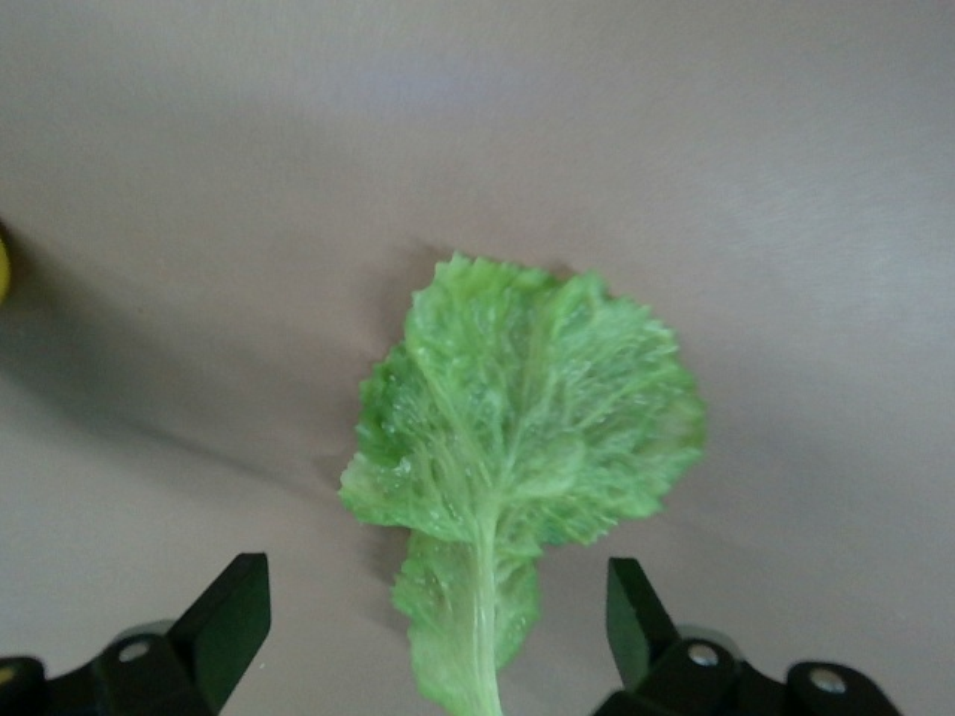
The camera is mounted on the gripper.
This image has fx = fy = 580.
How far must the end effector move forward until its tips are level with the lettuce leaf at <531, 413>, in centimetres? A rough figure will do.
3 cm
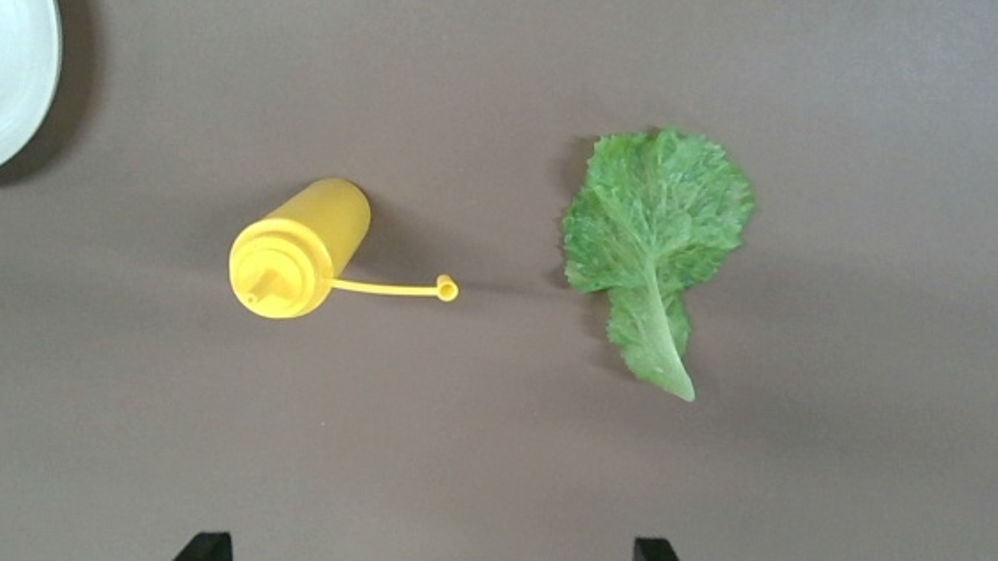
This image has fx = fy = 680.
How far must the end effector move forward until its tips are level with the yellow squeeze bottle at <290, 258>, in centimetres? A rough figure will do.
15 cm
